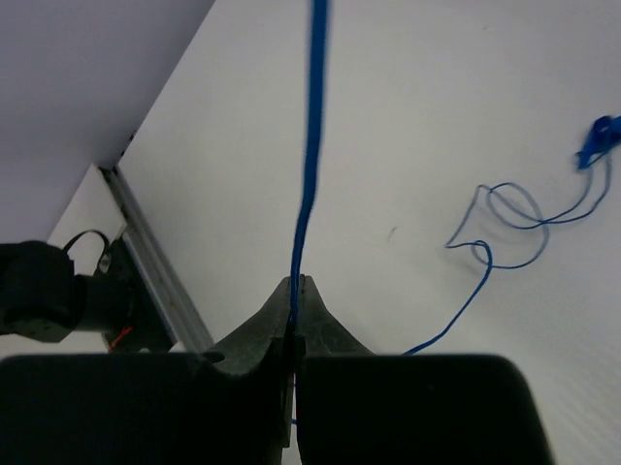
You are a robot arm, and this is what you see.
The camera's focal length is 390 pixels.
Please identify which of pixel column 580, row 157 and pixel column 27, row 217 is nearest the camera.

pixel column 580, row 157

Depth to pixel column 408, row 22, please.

around 311 mm

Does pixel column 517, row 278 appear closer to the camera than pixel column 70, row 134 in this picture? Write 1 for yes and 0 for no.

1

